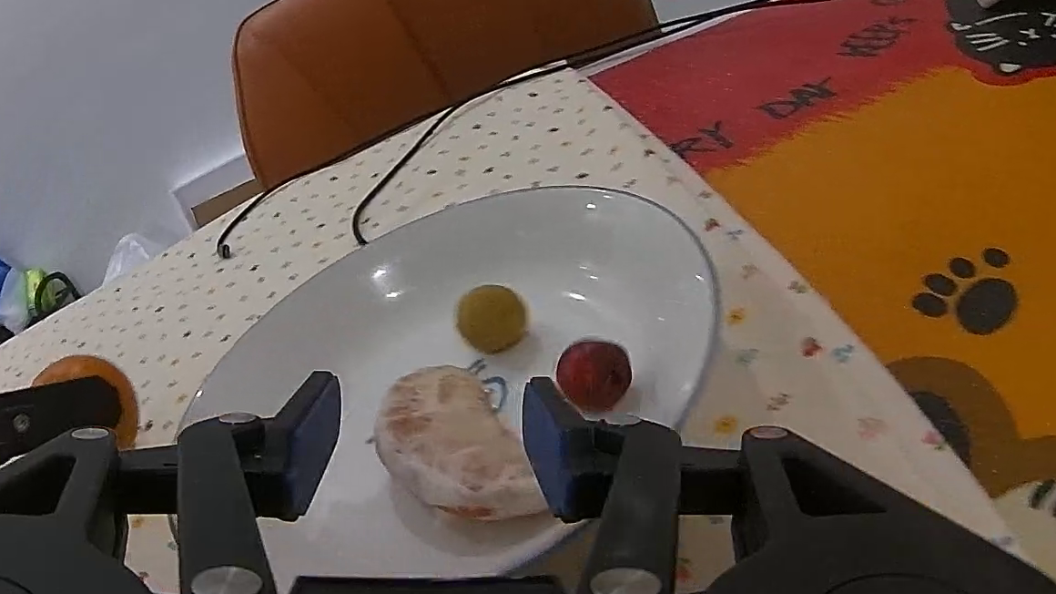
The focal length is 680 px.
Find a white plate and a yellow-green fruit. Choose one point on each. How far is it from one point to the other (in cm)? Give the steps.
White plate: at (603, 263), depth ~ 25.9 cm
Yellow-green fruit: at (492, 317), depth ~ 25.8 cm
Gap across the image ~ 4.8 cm
Depth gap = 25.9 - 25.8 = 0.1 cm
Straight-line distance = sqrt(gap across the image**2 + depth gap**2) = sqrt(4.8**2 + 0.1**2) = 4.8 cm
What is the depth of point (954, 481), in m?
0.129
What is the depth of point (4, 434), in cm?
14.1
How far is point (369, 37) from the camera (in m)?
0.732
